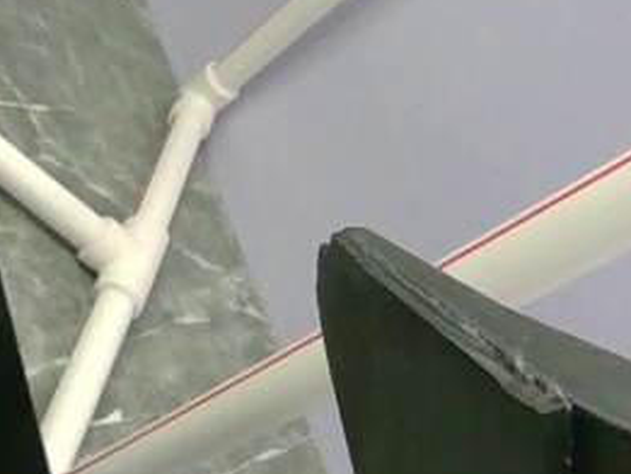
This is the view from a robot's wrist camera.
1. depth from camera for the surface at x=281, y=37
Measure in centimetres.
Maybe 75.6 cm.
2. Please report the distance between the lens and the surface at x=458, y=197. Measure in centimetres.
Around 70.5 cm.
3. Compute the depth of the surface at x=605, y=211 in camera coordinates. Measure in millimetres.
Roughly 333 mm from the viewpoint.
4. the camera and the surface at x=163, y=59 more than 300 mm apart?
yes
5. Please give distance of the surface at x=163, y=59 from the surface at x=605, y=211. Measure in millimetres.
Estimated: 561 mm.
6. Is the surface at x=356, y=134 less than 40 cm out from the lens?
no
